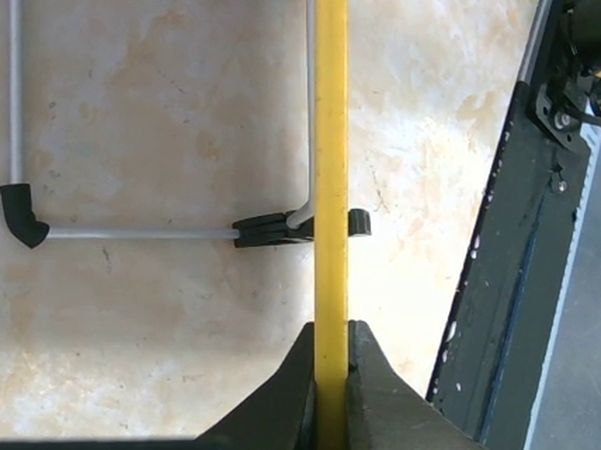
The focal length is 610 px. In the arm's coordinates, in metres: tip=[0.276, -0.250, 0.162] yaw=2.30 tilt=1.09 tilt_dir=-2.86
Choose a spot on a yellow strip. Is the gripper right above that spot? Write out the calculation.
Yellow strip: pixel (332, 188)
Going straight down, the gripper lands at: (121, 316)
Offset right in the picture ≈ -0.029 m, ignoring height (the point only appears right of the landing spot because of the viewpoint)
Offset up in the picture ≈ 0.029 m
Picture right, in the arm's axes = (cos(yaw), sin(yaw)) = (cos(2.30), sin(2.30)) = (-0.666, 0.746)
Picture up, in the arm's axes = (-sin(yaw), cos(yaw)) = (-0.746, -0.666)
Move = offset right × picture right + offset up × picture up = -0.029 × (-0.666, 0.746) + 0.029 × (-0.746, -0.666) = (-0.002, -0.041) m
New position = tip + move = (0.276, -0.250) + (-0.002, -0.041) = (0.274, -0.291) m
Length of the move = √((-0.002)² + (-0.041)²) = 0.041 m
Lined up (within 0.02 m)? 0.041 ≥ 0.02, so no
